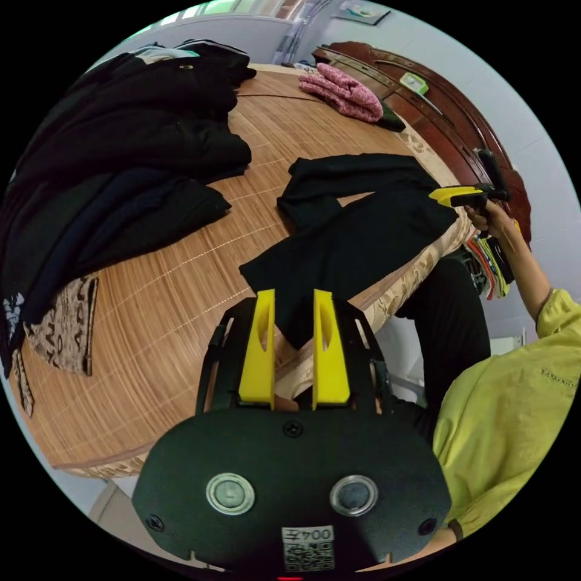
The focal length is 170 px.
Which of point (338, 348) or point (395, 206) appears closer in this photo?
point (338, 348)

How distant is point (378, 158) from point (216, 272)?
0.559 meters

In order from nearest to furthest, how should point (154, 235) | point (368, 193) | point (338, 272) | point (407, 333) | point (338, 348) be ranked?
point (338, 348) → point (154, 235) → point (338, 272) → point (368, 193) → point (407, 333)

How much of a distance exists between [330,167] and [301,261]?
209mm

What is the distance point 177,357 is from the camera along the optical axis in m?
0.161

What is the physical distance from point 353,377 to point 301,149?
42.6cm

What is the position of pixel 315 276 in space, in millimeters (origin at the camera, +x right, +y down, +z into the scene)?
(32, -26, 234)

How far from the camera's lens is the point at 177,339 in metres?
0.166

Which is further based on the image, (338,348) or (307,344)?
(307,344)

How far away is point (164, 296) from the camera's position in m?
0.171

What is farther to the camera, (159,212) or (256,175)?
(256,175)

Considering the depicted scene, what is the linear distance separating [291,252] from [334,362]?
181mm

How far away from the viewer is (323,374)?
0.069m

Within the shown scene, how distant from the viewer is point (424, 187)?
1.431 feet

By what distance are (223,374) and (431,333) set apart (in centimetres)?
49.8

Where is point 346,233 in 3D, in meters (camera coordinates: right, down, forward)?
(0.090, -0.102, 0.265)

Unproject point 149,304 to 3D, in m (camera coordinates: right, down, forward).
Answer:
(-0.172, 0.011, 0.163)

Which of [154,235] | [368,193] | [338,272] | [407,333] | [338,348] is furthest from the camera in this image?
[407,333]

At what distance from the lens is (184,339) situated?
6.64 inches

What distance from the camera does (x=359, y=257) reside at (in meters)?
0.264

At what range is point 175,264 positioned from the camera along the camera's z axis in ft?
0.599

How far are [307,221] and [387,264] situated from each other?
0.173 m

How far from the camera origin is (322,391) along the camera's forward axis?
0.063m
